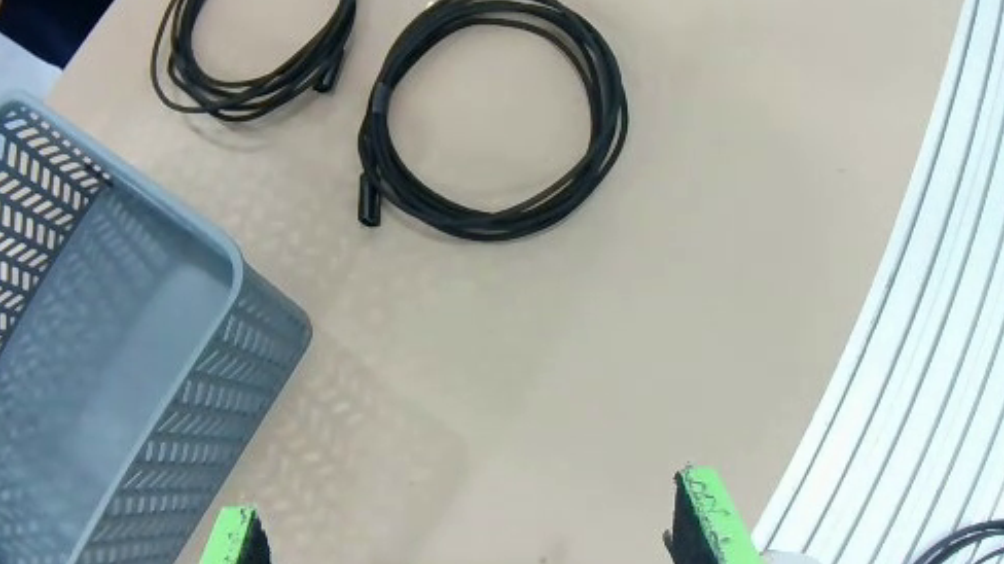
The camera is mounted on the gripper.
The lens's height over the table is 42 cm.
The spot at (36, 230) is 3 cm above the table.
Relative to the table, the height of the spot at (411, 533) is 0 cm.
